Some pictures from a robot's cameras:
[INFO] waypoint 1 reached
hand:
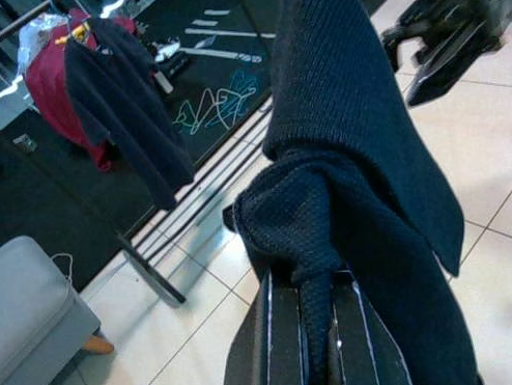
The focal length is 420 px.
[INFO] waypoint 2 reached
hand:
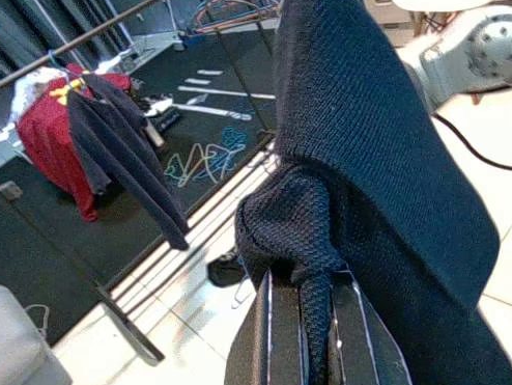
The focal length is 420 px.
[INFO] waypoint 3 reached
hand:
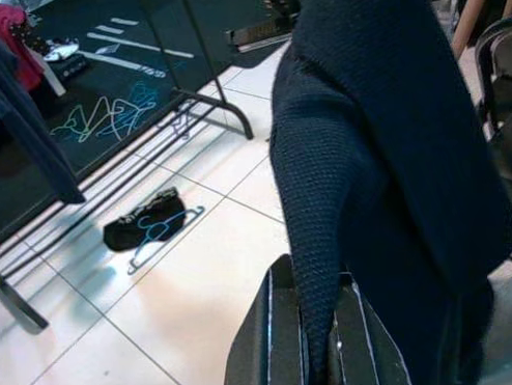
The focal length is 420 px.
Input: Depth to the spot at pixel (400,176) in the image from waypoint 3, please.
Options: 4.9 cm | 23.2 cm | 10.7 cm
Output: 10.7 cm
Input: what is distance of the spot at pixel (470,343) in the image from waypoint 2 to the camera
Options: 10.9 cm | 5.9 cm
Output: 10.9 cm
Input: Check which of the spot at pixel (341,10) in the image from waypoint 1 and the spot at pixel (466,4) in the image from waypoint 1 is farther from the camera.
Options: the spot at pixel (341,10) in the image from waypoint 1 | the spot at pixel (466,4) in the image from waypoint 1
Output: the spot at pixel (466,4) in the image from waypoint 1
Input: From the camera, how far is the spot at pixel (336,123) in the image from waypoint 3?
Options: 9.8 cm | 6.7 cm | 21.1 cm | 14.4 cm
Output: 9.8 cm
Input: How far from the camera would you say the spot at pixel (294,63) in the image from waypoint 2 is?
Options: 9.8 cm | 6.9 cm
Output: 9.8 cm
